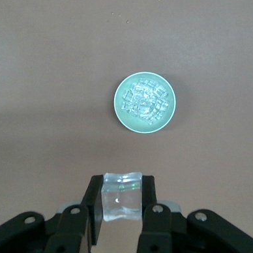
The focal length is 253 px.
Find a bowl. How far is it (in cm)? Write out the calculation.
Location: (122, 117)
Endpoints: (113, 102), (175, 102)
Apparent size = 175 − 113 = 62 px
True size ≈ 13.9 cm
Distance = focal length × true size ÷ apparent size = 253 × 13.9 ÷ 62 = 56.7 cm
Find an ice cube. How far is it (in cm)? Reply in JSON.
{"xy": [122, 196], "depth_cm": 14.5}
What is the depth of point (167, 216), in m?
0.11
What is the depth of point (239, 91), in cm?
59.2
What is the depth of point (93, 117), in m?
0.61
